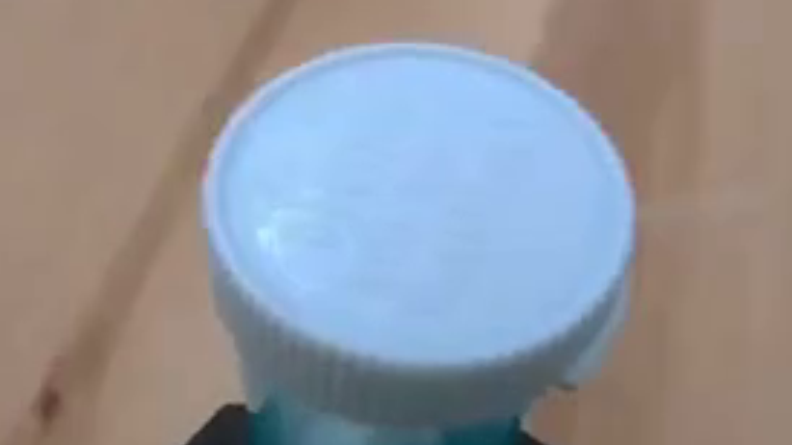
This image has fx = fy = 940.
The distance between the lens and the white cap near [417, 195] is 5.6 centimetres.
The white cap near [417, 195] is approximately 2.5 centimetres in width.
